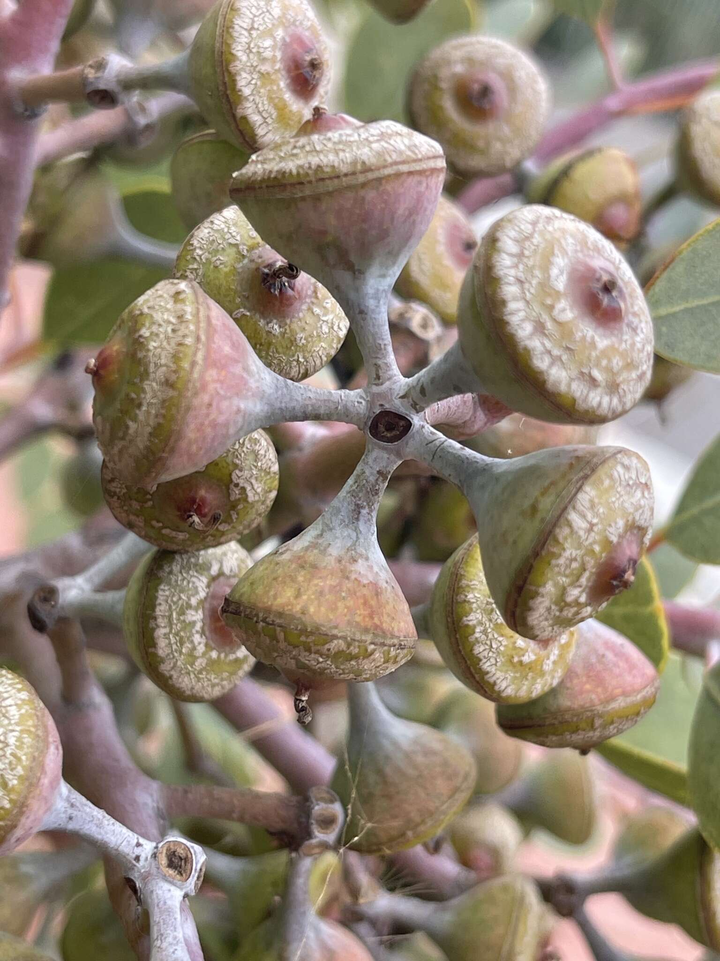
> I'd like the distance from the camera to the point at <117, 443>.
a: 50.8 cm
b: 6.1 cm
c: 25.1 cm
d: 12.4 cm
d
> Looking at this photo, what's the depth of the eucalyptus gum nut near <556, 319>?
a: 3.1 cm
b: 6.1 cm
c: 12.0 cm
c
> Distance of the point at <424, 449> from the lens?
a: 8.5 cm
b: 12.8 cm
b
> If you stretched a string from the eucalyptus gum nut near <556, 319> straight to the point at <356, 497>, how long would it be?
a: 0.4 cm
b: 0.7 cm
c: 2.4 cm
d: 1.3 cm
c
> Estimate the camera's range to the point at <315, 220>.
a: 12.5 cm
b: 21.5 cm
a
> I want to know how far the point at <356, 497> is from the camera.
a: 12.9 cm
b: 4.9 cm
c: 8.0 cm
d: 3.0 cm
a
